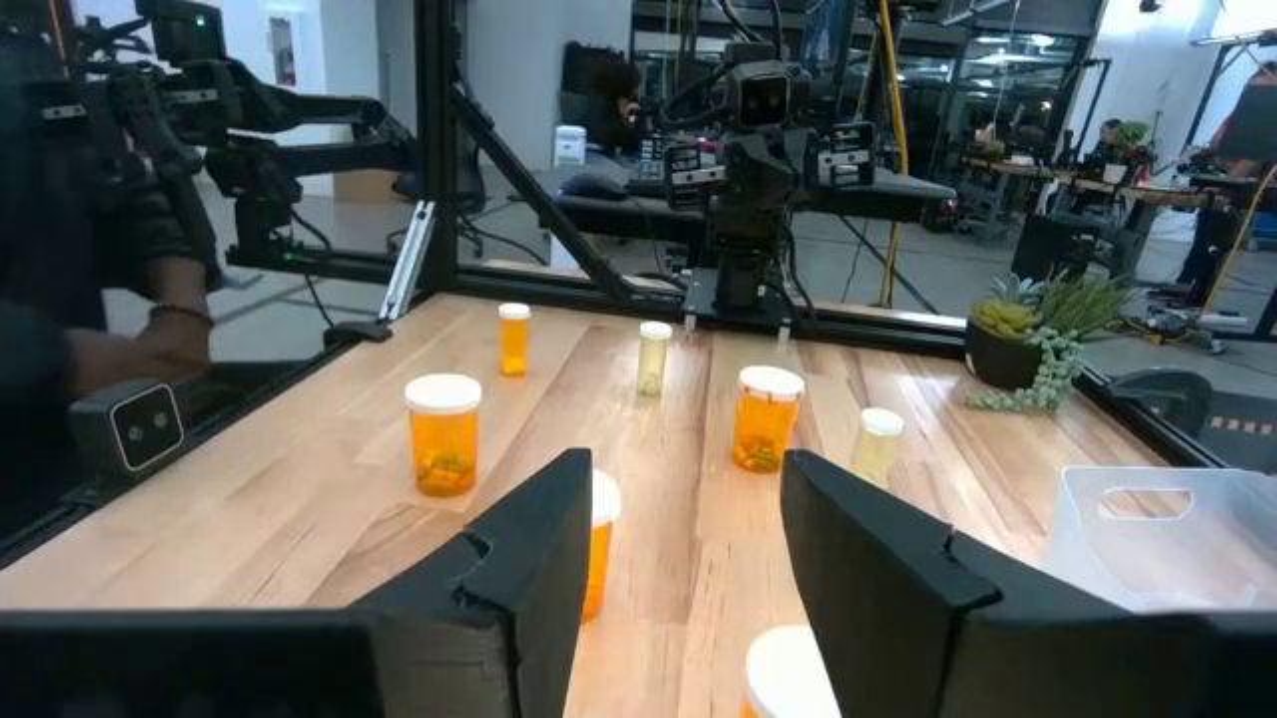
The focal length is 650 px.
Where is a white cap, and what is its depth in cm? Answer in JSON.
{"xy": [441, 395], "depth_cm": 38.1}
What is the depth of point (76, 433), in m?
0.360
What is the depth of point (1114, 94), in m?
3.923
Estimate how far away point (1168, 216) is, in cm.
411.8
